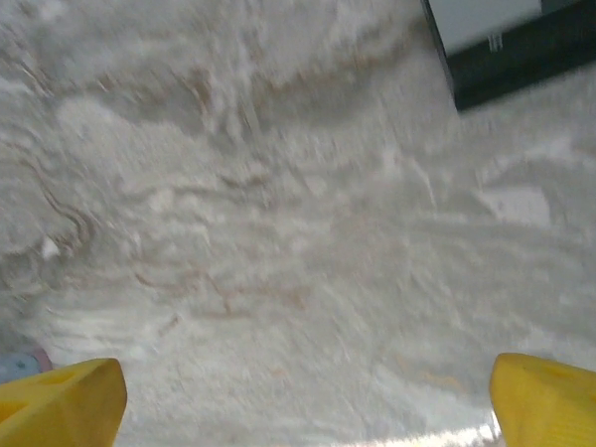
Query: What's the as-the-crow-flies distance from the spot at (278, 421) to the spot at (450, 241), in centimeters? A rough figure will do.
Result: 15 centimeters
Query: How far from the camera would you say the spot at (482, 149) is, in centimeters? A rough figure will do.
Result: 20 centimeters
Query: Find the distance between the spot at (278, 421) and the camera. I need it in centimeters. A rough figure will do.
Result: 24 centimeters
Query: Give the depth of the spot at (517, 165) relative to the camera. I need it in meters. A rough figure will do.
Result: 0.20 meters
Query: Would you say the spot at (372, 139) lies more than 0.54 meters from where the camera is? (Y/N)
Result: N
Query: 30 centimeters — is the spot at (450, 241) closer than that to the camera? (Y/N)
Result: Y
